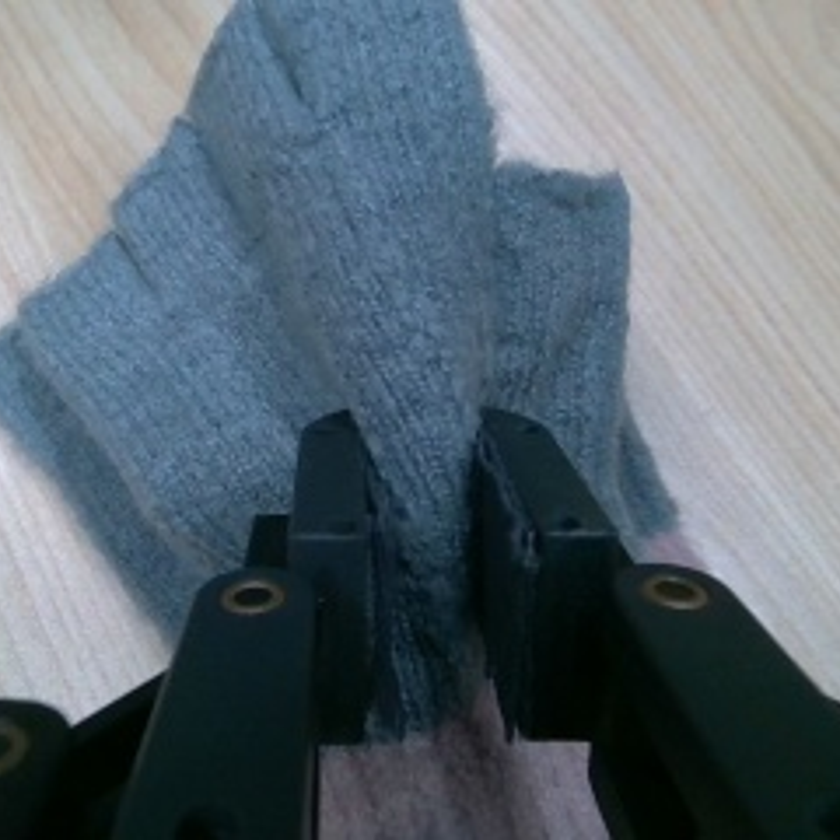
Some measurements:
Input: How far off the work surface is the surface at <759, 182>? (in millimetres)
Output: 0 mm.
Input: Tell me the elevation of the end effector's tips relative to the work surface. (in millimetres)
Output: 41 mm.
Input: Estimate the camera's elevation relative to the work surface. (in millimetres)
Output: 151 mm.
